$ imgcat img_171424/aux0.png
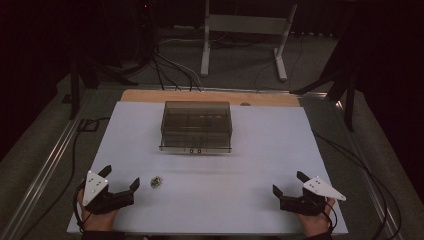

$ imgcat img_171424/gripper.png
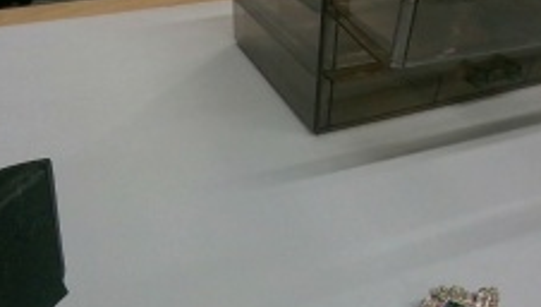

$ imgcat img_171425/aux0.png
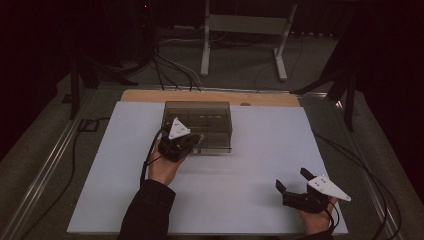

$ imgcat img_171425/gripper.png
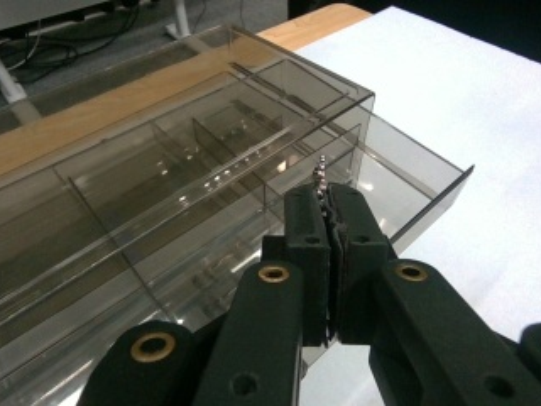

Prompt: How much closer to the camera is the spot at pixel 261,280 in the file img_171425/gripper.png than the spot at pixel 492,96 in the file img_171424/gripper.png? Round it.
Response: 26 cm

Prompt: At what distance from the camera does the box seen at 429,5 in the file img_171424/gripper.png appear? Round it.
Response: 19 cm

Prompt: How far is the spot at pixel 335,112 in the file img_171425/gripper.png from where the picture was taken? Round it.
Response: 20 cm

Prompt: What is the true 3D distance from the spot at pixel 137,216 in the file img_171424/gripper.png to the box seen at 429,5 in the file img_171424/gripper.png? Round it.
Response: 15 cm

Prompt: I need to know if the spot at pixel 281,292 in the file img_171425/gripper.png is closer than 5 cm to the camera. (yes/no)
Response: No

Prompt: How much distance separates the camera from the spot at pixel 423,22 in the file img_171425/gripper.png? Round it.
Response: 50 cm

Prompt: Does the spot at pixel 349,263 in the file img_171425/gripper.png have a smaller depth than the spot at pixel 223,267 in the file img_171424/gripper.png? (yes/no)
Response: Yes

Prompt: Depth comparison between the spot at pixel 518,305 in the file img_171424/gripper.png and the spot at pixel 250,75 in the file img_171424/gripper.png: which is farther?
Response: The spot at pixel 250,75 in the file img_171424/gripper.png

